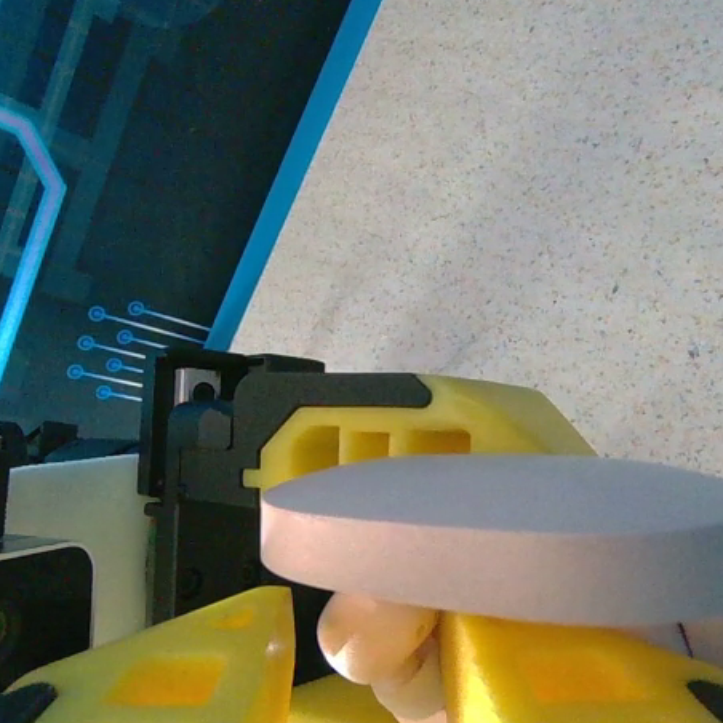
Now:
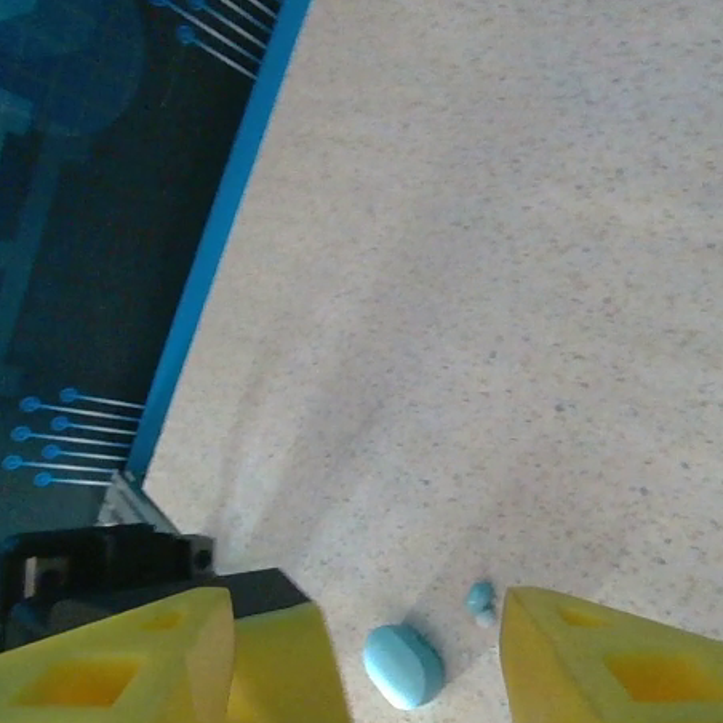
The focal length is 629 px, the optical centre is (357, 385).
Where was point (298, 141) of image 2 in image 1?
[402, 49]
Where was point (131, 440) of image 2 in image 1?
hidden
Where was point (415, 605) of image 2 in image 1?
hidden
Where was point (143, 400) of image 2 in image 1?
[209, 322]
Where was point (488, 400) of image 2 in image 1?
[604, 340]
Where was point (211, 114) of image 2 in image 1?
[308, 18]
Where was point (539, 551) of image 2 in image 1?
hidden
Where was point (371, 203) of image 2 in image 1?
[482, 117]
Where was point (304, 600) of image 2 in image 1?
moved
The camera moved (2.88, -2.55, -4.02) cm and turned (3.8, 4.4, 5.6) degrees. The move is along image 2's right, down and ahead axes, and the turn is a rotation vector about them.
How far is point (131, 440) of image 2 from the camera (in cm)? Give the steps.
Same point in image 1: hidden, so can't triangulate
Depth ≈ 81.5 cm
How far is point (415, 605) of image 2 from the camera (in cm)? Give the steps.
Same point in image 1: hidden, so can't triangulate
Depth ≈ 44.9 cm
